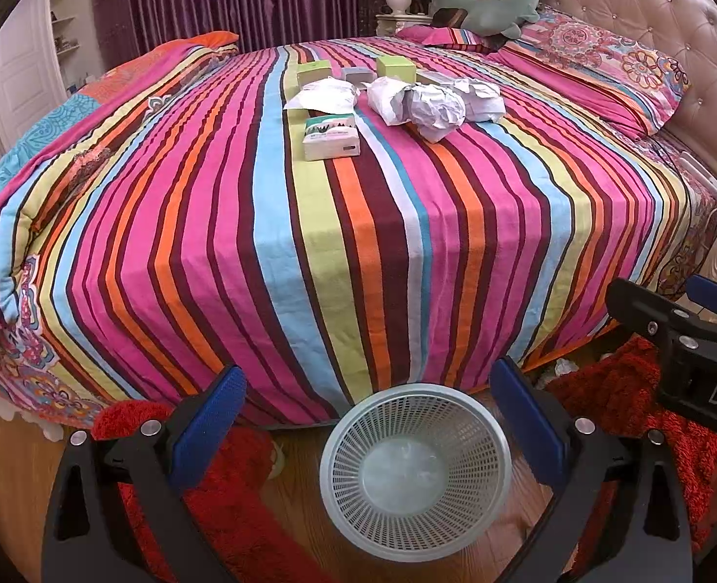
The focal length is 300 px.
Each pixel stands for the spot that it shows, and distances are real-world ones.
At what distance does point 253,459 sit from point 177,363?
6.69 inches

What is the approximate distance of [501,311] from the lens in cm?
30.5

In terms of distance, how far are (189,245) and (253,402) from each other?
0.701ft

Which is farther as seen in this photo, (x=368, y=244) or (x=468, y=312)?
(x=468, y=312)

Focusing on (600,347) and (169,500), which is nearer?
(169,500)

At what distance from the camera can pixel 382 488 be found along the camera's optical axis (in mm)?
485

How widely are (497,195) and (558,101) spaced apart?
1.669ft

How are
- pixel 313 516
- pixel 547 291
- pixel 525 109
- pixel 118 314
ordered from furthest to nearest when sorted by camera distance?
1. pixel 313 516
2. pixel 525 109
3. pixel 547 291
4. pixel 118 314

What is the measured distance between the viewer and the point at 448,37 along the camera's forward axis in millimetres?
819

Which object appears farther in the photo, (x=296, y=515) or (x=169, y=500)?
(x=296, y=515)

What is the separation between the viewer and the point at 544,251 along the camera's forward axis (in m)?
0.26

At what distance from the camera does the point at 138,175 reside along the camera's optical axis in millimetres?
293

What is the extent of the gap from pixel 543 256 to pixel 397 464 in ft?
1.52

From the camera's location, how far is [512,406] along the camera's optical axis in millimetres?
86

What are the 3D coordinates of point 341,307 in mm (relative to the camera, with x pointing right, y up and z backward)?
(-14, -14, -259)

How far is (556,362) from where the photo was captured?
53.0 cm

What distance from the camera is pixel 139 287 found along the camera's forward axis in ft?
0.69

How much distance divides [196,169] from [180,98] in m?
0.51

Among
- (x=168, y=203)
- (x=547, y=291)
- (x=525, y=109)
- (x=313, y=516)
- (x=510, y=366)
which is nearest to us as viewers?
(x=510, y=366)

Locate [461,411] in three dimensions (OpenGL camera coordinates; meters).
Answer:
(0.146, -0.171, -0.385)

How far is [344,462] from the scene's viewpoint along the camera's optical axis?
1.303ft

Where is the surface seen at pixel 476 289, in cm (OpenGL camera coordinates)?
(11.4, 0.2, -27.4)

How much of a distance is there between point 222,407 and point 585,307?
462 millimetres
